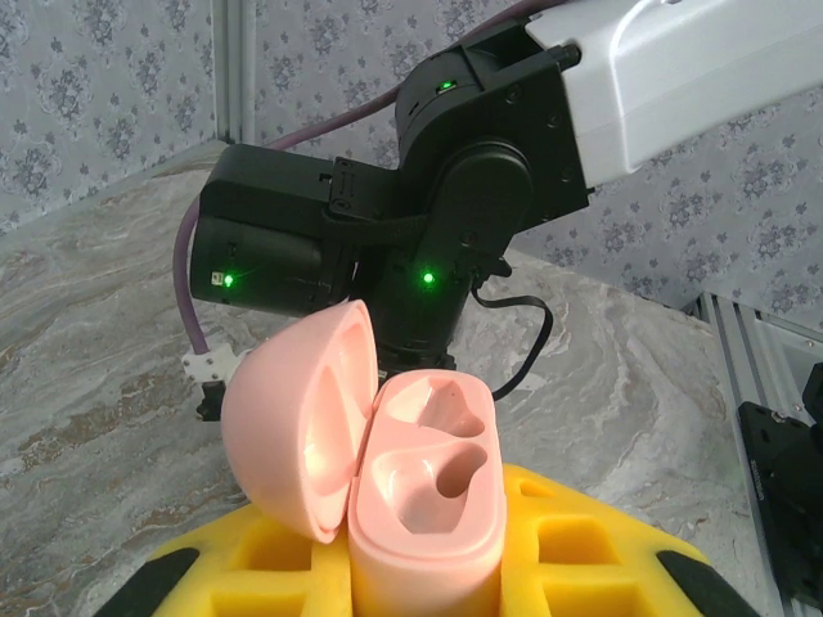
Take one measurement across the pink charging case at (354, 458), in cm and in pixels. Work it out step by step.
True size ≈ 3.8 cm
Edges: (229, 458), (500, 458)
Apparent size = 500 − 229 = 271 px
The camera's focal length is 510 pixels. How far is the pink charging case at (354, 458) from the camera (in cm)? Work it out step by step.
Depth = focal length × true size / apparent size = 510 × 3.8 / 271 = 7.2 cm
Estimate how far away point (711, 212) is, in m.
0.634
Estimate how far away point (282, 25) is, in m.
0.681
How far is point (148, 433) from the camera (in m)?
0.356
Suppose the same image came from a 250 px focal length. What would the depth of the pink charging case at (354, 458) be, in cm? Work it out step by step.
Depth = focal length × true size / apparent size = 250 × 3.8 / 271 = 3.5 cm
